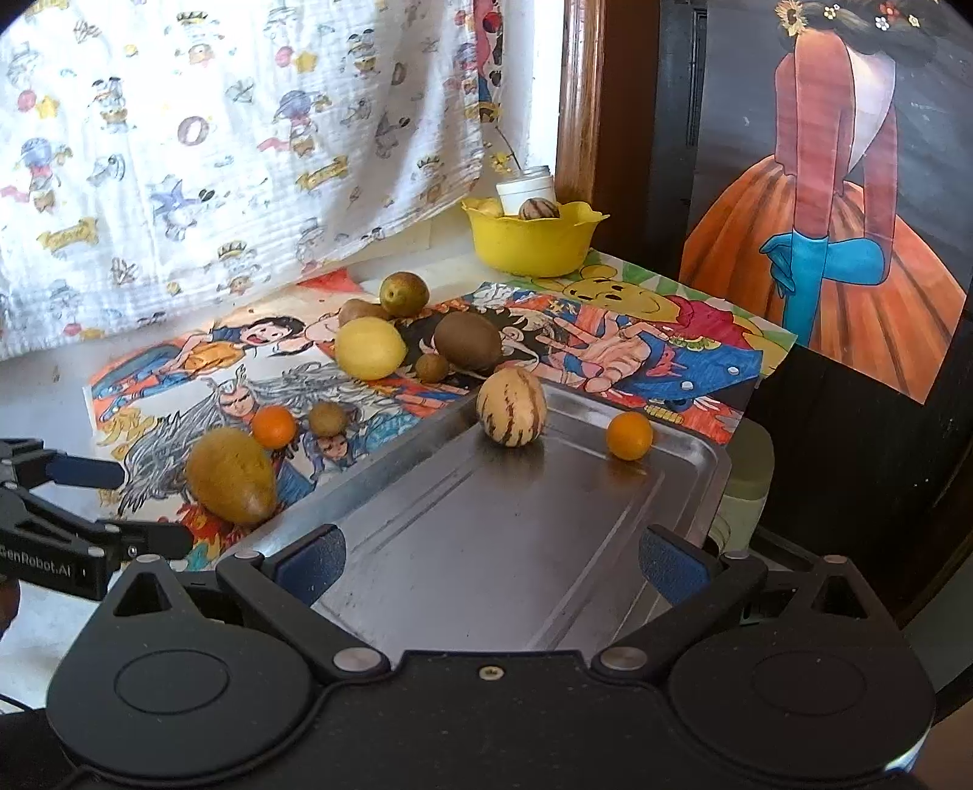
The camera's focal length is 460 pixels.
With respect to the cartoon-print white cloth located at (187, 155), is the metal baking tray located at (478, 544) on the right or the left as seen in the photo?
Right.

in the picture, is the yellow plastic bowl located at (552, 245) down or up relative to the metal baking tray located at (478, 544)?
Up.

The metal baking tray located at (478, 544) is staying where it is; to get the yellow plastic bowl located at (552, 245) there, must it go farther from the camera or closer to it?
Closer.

